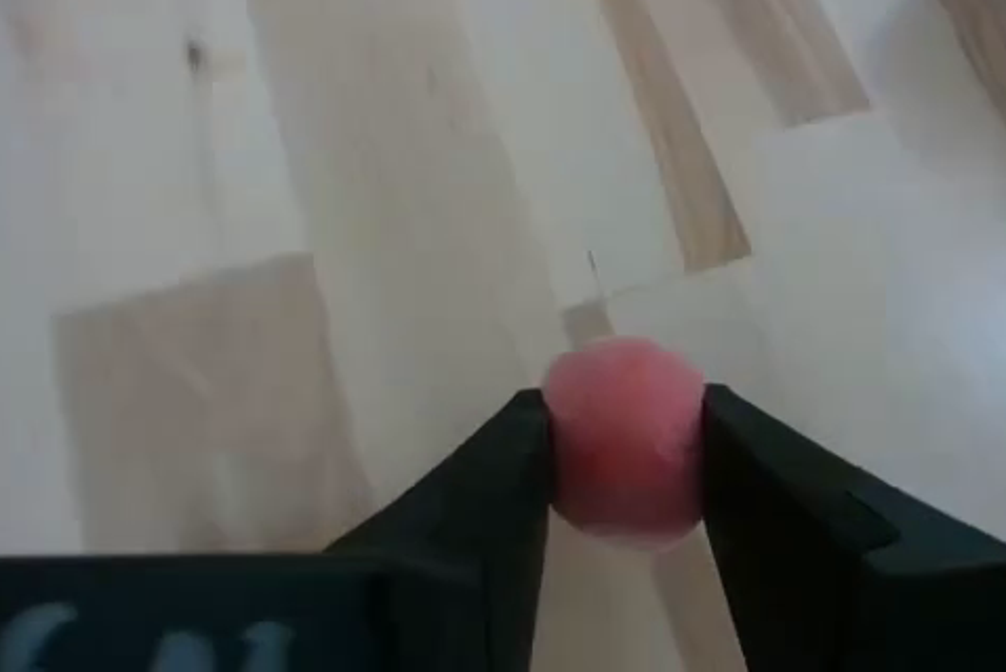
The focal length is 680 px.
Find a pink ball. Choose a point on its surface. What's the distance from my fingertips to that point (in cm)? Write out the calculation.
Where the fingertips would meet: at (619, 419), depth ≈ 11.0 cm
Pink ball: at (621, 386), depth ≈ 10.0 cm
Ahead = object depth − fingertip depth = 10.0 − 11.0 = -1.0 cm
Right of the fingertips ≈ -0.1 cm
Down from the fingertips ≈ -0.6 cm
Distance = √(ahead² + right² + down²) = √((-1.0)² + (-0.1)² + (-0.6)²) = 1.2 cm
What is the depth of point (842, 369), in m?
0.139
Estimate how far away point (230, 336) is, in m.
0.126
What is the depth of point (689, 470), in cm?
9.8
